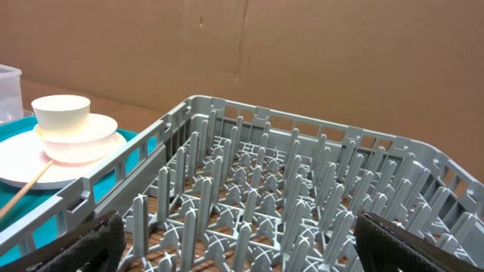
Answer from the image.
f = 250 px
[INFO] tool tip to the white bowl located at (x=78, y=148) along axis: 26cm
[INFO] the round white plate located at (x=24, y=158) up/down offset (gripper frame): 11cm down
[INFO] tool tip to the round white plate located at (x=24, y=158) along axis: 24cm
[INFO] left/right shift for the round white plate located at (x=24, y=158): 32cm left
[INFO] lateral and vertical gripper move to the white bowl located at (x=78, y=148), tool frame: 25cm left, then 10cm down
